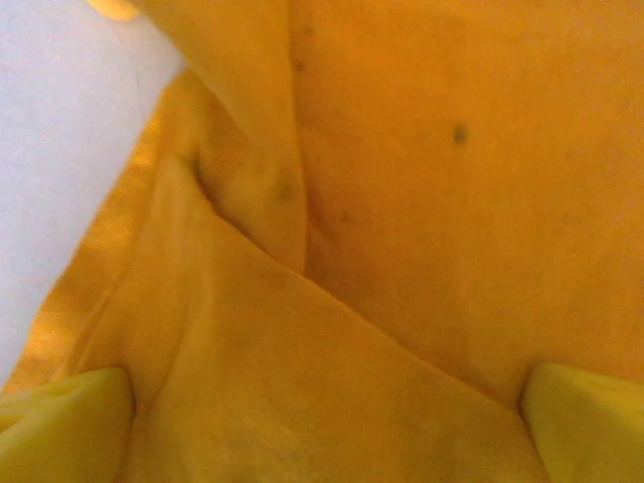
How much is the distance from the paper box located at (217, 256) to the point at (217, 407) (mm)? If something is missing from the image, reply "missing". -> missing
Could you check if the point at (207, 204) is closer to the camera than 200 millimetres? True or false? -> True
